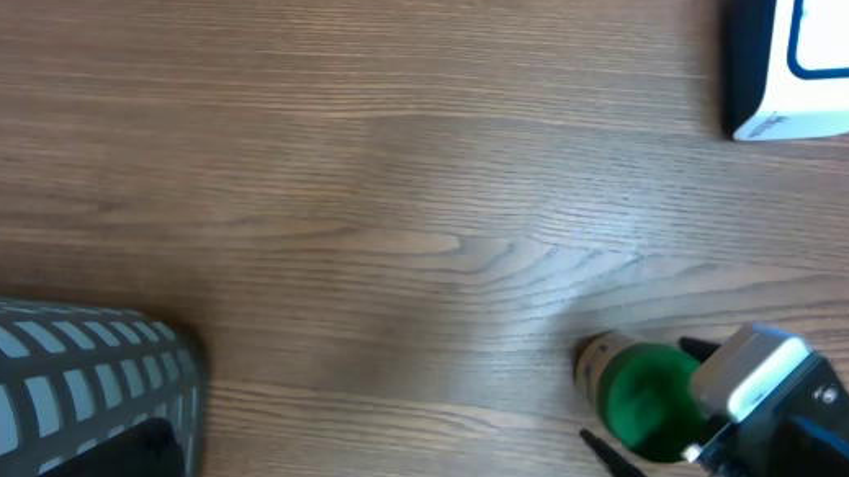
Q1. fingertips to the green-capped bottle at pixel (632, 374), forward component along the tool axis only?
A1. around 7in

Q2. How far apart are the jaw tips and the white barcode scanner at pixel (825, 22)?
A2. around 14in

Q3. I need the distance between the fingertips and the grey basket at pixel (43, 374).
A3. around 7in

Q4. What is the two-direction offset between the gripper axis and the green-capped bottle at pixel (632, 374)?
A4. 4in to the right and 4in down

